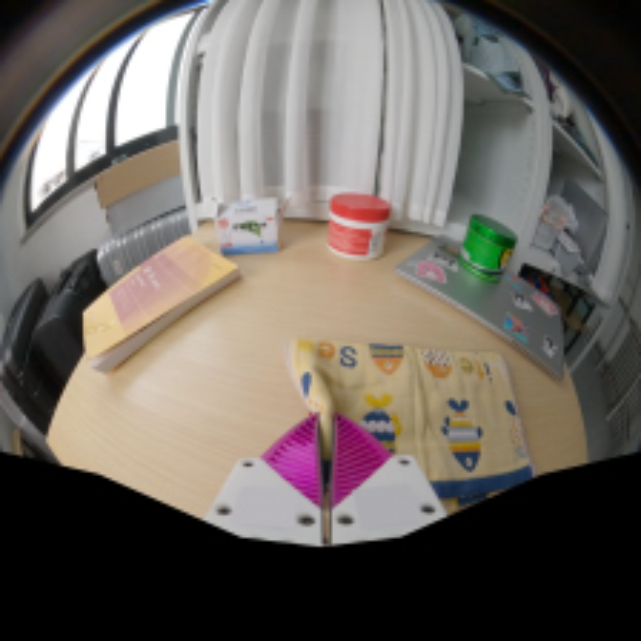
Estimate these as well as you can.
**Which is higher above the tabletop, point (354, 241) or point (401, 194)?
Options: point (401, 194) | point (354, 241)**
point (401, 194)

